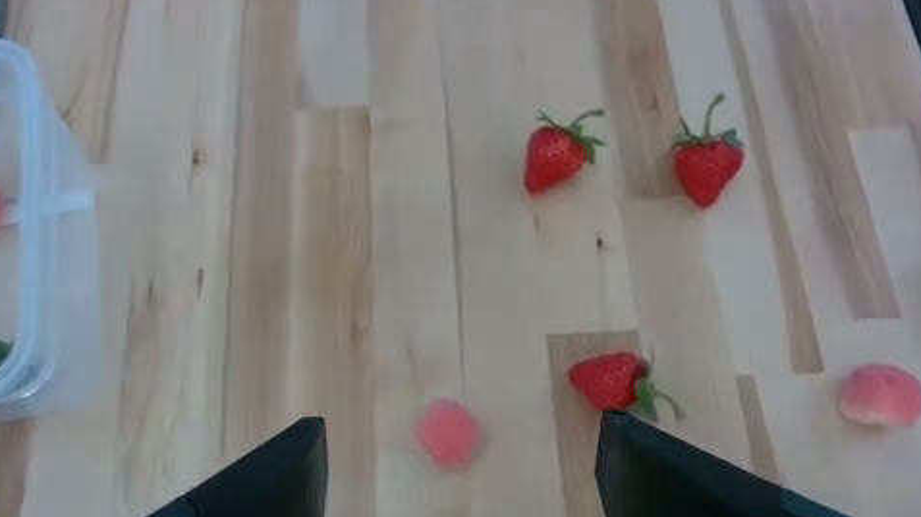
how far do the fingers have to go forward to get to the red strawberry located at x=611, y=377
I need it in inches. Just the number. 6.5
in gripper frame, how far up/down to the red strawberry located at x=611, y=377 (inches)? 2.4 down
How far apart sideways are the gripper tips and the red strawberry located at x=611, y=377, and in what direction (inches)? 3.4 to the right
